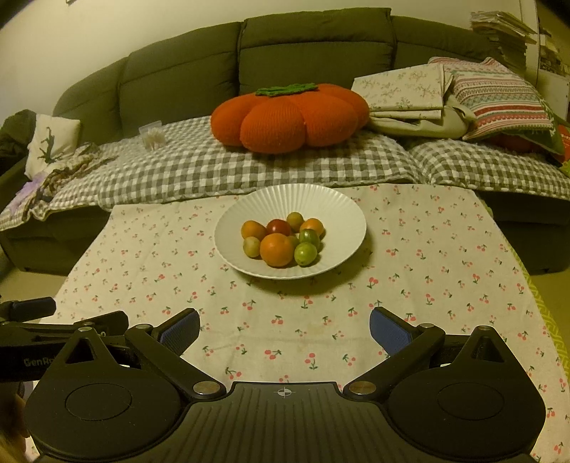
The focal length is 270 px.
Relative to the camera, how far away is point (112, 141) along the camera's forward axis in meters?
0.97

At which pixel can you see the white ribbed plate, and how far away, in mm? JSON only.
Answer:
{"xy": [331, 214], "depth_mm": 400}

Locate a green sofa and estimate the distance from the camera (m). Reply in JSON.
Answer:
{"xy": [314, 43], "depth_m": 0.751}

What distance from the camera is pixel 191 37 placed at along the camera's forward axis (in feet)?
2.65

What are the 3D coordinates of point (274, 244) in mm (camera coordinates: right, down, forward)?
(-14, -2, 316)

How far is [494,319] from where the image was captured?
0.24 metres

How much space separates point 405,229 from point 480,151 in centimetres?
35.1

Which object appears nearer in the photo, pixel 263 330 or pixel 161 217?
pixel 263 330

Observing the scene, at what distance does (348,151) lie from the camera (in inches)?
20.12

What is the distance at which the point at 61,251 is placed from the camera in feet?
2.39

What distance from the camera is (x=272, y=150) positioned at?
0.48 metres

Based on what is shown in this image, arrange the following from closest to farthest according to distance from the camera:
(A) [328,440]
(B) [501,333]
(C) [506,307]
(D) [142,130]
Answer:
(A) [328,440] < (B) [501,333] < (C) [506,307] < (D) [142,130]

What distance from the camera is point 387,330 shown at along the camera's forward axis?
0.353 feet

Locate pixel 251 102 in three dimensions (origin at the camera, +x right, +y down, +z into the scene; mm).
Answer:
(-74, -307, 503)

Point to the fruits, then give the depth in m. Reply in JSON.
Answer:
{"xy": [281, 240], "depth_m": 0.318}

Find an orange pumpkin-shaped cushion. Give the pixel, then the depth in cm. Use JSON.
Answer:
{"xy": [289, 114], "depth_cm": 45.6}

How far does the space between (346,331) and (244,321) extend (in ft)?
0.38

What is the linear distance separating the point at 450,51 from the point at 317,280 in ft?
3.44

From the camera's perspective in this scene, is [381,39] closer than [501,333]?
No

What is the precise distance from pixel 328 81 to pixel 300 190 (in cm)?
61.9

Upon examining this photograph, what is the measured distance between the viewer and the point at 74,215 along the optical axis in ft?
1.94
